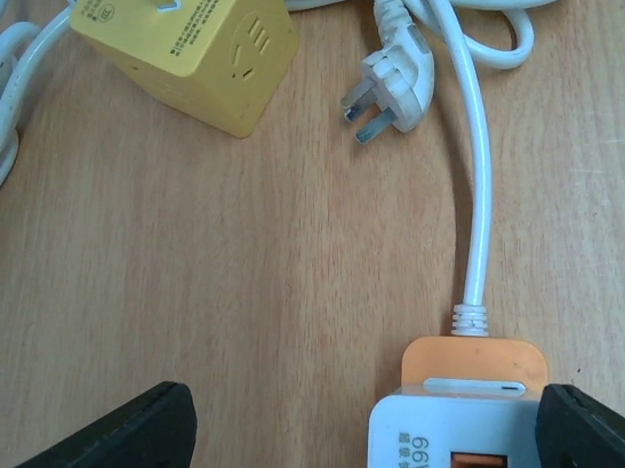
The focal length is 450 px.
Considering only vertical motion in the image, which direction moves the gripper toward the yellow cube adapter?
Up.
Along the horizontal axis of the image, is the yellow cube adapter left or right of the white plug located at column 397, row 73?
Left.
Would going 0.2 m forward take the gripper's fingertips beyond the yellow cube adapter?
Yes.
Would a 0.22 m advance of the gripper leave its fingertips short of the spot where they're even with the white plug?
No.
